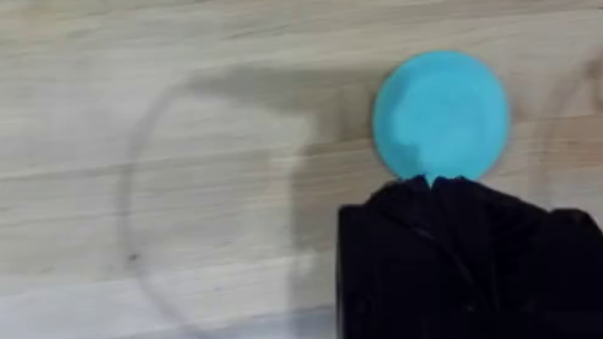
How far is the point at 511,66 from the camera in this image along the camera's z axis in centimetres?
37.1

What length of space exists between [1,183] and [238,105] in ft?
0.64

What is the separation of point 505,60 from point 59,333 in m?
0.43

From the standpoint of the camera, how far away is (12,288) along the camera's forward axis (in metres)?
0.37

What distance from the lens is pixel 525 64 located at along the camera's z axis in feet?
1.22

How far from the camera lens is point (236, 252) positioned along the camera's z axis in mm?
380

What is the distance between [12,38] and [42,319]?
0.735ft

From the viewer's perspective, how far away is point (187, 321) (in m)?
0.38

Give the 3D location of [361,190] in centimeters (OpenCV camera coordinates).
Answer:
(5.1, 1.8, 37.8)

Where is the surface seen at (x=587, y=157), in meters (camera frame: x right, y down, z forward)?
(0.253, -0.010, 0.381)

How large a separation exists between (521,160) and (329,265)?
0.19 meters

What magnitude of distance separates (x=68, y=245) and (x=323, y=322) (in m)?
0.22

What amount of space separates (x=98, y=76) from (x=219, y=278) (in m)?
0.19

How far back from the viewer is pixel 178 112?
367 millimetres

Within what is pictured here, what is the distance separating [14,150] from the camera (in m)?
0.36

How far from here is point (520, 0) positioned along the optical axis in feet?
1.20

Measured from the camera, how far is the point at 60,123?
1.197ft

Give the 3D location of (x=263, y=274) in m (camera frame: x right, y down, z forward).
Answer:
(-0.032, 0.088, 0.383)
